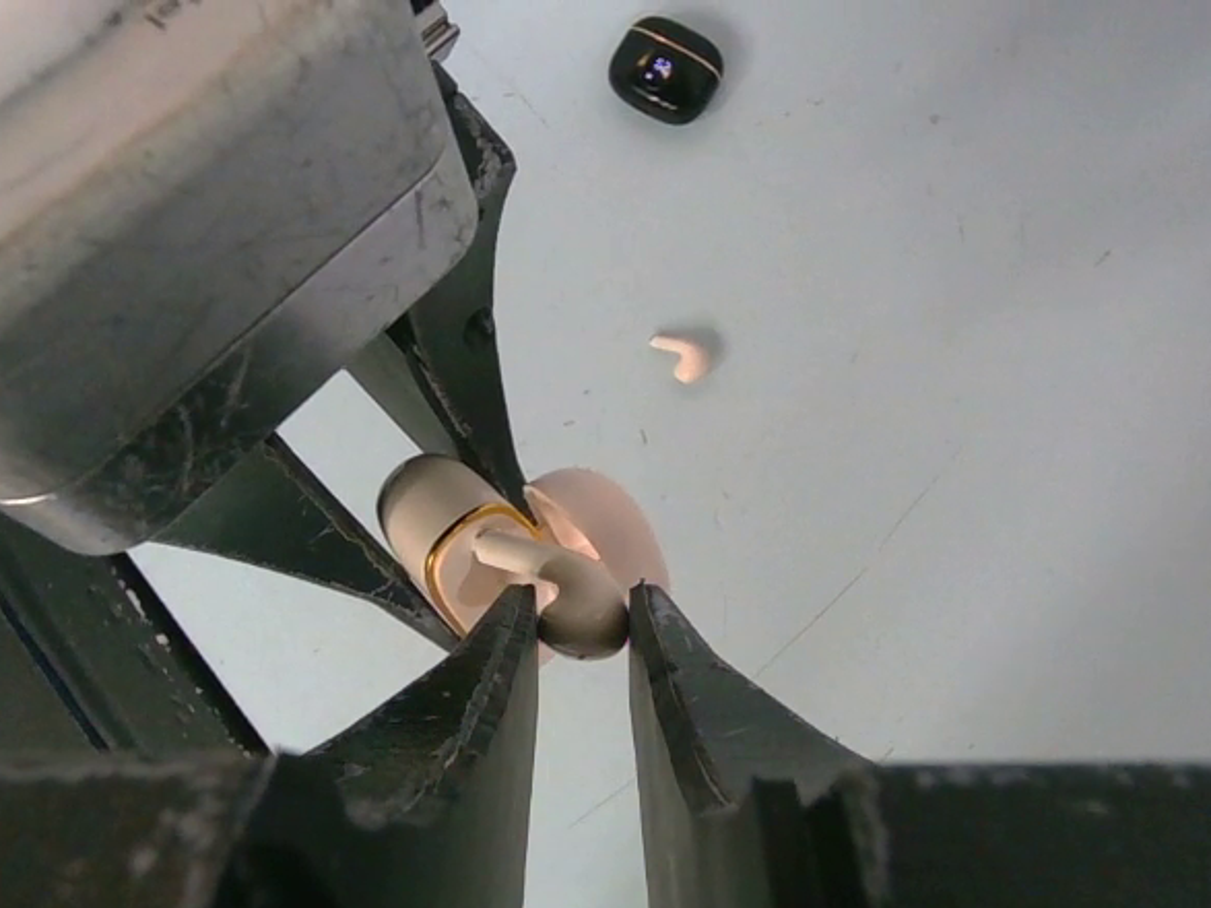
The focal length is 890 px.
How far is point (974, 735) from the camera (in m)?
0.407
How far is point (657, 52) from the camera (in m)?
0.430
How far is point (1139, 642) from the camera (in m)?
0.403
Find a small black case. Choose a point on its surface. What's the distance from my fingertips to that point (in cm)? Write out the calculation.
Where the fingertips would meet: pixel (583, 601), depth ~ 14.9 cm
Small black case: pixel (667, 67), depth ~ 43.0 cm
Forward = object depth - fingertip depth = 43.0 - 14.9 = 28.1 cm
Right of the fingertips ~ 4.0 cm
Down from the fingertips ~ -22.7 cm
Total distance = sqrt(forward**2 + right**2 + down**2) = sqrt(28.1**2 + 4.0**2 + (-22.7)**2) = 36.3 cm
